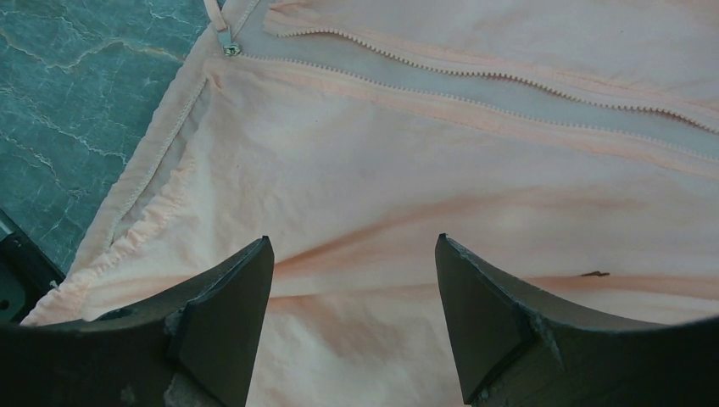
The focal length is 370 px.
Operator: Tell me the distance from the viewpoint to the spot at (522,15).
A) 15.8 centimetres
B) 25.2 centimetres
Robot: B) 25.2 centimetres
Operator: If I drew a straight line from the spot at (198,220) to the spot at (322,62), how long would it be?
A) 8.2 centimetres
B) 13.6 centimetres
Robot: B) 13.6 centimetres
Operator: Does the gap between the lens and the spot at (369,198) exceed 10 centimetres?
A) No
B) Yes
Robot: B) Yes
